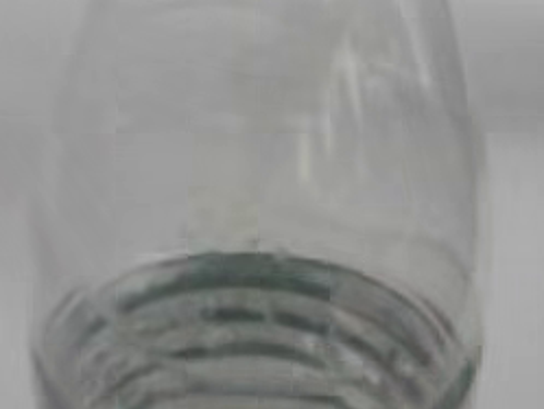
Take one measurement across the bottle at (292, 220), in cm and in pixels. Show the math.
Real size: about 13.8 cm
Edge pixels: (36, 220), (477, 220)
Size in the image = 477 - 36 = 441 px
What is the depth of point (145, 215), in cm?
32.9
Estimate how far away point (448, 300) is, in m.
0.304
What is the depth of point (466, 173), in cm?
36.5
